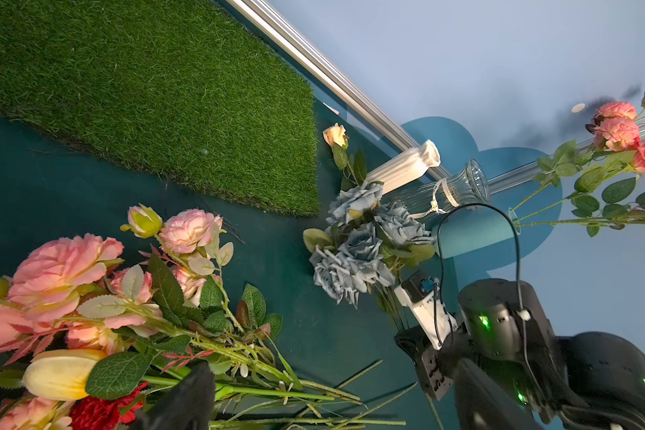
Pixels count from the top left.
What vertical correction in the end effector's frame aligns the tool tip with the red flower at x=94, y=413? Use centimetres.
The gripper should go 12.4 cm down.
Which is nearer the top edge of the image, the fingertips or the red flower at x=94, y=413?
The fingertips are nearer the top of the image than the red flower at x=94, y=413.
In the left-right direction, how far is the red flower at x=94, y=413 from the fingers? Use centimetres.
Maybe 18.4 cm to the left.
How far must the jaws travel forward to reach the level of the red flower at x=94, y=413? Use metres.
0.051 m.
